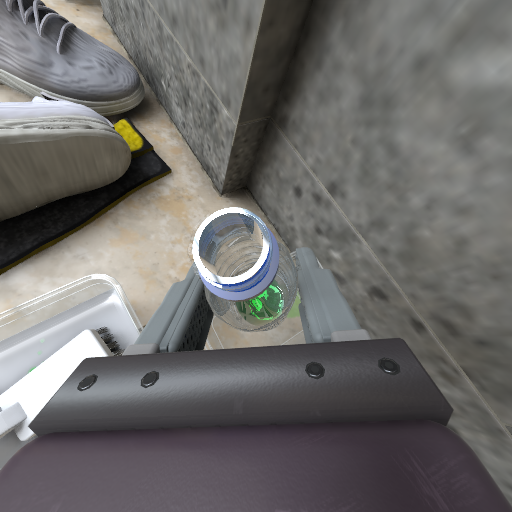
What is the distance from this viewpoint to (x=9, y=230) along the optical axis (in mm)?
254

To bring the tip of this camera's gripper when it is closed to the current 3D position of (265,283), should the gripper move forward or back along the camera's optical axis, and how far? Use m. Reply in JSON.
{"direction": "back", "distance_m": 0.074}

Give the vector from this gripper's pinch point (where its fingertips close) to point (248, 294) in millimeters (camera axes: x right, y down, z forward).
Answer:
(-2, 4, -74)

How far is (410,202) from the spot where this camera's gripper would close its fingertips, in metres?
0.135

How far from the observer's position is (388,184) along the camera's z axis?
0.185 metres

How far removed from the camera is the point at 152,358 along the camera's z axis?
6.6 centimetres

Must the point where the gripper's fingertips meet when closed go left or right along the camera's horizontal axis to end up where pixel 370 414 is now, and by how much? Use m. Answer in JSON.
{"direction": "right", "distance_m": 0.024}

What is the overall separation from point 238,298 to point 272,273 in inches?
0.59

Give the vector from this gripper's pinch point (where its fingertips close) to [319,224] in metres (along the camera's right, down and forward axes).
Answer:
(0.077, -0.048, 0.117)

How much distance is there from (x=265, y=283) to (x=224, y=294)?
1.5cm

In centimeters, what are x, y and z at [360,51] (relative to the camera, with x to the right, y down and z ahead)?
(7.4, -14.5, 15.9)

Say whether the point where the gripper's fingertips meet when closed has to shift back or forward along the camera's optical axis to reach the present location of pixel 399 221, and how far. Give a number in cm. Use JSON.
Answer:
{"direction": "forward", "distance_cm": 3.8}

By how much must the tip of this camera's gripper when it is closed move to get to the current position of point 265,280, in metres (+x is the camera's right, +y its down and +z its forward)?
(0.004, -0.001, -0.073)

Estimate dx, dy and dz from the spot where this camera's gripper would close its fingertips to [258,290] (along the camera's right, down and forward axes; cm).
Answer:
(0.2, 0.2, -7.4)

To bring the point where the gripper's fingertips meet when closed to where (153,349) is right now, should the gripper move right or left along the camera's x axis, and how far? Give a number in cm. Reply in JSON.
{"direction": "left", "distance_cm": 3.6}

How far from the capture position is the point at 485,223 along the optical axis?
14.6 cm

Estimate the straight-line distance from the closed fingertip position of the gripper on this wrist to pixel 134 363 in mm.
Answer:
97

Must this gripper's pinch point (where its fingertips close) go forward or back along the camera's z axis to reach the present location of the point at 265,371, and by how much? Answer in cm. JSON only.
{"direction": "back", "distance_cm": 9.6}

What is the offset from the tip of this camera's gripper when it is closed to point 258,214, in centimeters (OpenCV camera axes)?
(0.5, -7.6, 20.5)
